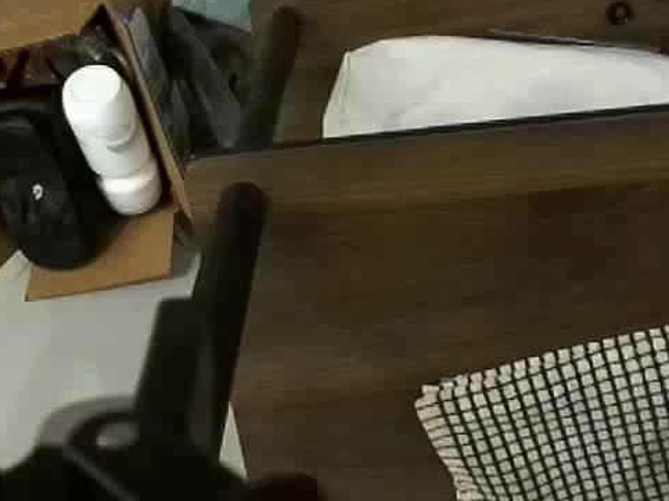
### distance camera the spot at pixel 377,152
Reply in plain English.
Its depth is about 0.560 m.

### Which sits in front relative to the camera, the spot at pixel 86,462 or the spot at pixel 623,166? Reply in plain English.
It's the spot at pixel 86,462.

### Could you figure out which of the spot at pixel 85,303 and the spot at pixel 546,428 is farther away? Reply in plain English.
It's the spot at pixel 85,303.

### As seen in the photo, which lies farther from the camera: the spot at pixel 173,399 or the checked cloth at 612,426? Reply in plain English.
The checked cloth at 612,426.

### Give me the range from the camera to the spot at pixel 38,191. Reply in plain English.
Roughly 1.046 m from the viewpoint.

